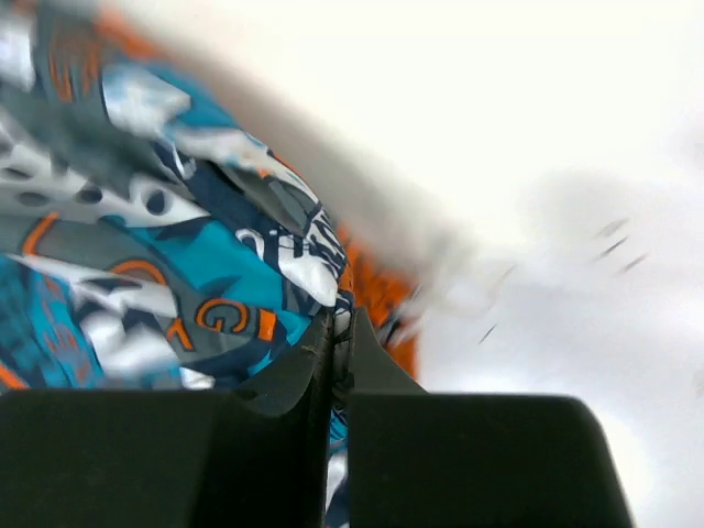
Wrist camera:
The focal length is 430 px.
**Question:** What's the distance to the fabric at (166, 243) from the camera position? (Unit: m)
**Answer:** 0.220 meters

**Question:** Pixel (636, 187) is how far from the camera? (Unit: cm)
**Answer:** 22.8 centimeters

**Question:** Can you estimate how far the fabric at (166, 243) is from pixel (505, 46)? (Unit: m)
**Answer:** 0.206 meters

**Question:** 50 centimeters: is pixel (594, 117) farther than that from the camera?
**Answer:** no

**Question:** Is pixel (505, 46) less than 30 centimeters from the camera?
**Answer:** yes

